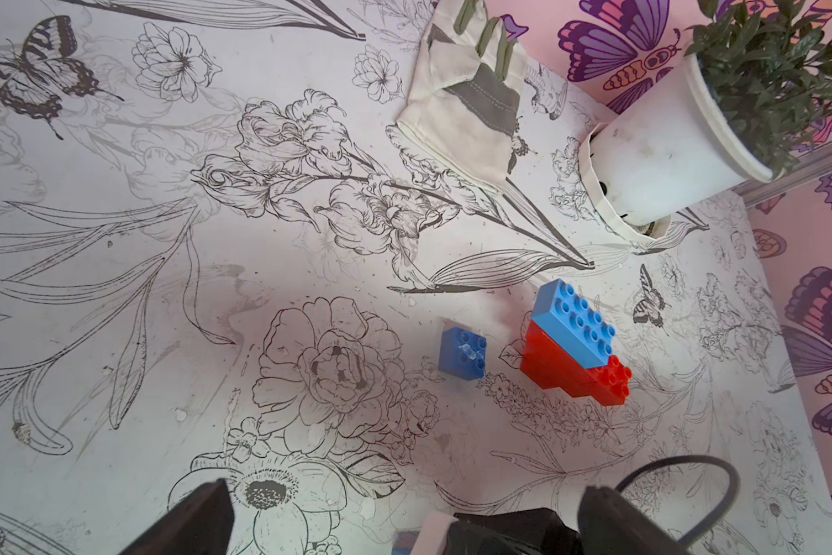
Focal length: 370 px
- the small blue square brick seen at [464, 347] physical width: 3.6 centimeters
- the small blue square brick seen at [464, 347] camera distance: 29.3 centimeters
